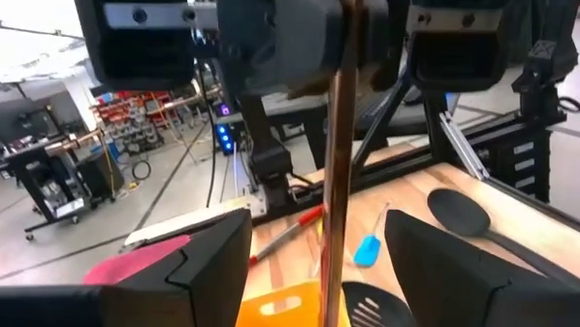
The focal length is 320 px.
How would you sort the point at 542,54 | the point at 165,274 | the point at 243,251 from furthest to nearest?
the point at 542,54, the point at 243,251, the point at 165,274

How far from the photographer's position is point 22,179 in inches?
135.60

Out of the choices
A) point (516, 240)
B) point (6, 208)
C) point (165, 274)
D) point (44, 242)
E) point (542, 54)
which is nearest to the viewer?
point (165, 274)

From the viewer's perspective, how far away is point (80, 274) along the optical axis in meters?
2.46

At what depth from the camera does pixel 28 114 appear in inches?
138.47

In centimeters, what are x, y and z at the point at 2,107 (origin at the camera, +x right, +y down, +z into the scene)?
(-309.1, -60.4, 335.6)

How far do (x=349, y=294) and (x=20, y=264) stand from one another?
3.73 m

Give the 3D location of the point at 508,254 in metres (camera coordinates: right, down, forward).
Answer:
(0.275, 0.115, 0.389)

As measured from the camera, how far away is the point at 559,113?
0.66 m

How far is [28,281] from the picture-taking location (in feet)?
8.44

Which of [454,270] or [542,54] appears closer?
[454,270]

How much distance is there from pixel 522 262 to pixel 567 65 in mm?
486

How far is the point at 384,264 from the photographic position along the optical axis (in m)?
0.45

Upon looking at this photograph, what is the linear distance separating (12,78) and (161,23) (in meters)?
5.24

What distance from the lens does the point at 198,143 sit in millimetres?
5037

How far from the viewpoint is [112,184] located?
4.04 meters

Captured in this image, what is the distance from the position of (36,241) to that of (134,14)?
4.30m

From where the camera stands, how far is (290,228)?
59.3 centimetres

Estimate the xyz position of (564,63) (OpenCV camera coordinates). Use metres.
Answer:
(0.543, -0.197, 0.616)

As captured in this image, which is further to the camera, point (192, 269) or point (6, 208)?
point (6, 208)

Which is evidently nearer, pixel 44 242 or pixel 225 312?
pixel 225 312

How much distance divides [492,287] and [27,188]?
14.816ft

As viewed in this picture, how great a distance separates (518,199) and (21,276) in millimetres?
3628
